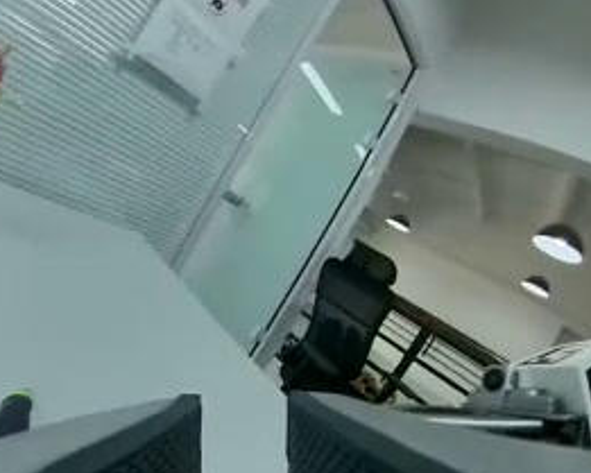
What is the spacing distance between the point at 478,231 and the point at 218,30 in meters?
5.85

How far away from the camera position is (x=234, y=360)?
64.7 cm

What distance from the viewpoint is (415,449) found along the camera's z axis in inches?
2.95

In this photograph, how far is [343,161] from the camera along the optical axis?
208.3 centimetres

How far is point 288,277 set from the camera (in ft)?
7.01

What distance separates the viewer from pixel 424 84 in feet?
7.21

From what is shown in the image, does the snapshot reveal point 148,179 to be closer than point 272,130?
Yes

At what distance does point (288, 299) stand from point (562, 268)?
540.2cm

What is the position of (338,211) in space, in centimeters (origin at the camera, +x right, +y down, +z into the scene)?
(27.5, -15.8, 217.9)

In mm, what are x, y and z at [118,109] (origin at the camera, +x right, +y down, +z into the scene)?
(-541, -397, 935)

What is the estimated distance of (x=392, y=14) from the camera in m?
1.77

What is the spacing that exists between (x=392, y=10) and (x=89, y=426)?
2222 millimetres

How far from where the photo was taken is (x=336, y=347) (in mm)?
1737

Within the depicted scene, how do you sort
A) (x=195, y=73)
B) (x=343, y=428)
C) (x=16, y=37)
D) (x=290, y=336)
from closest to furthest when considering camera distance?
(x=343, y=428), (x=16, y=37), (x=195, y=73), (x=290, y=336)

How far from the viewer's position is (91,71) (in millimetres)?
826

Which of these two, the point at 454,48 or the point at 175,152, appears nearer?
the point at 175,152

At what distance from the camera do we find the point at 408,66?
2141 mm

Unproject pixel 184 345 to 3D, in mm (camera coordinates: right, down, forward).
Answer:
(-200, 202, 590)

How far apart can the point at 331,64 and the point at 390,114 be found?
631 mm

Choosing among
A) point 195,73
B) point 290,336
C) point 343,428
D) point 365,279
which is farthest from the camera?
point 290,336

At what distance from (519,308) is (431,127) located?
469.2 cm

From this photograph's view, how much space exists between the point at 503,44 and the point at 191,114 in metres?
2.21

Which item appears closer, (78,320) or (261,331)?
(78,320)
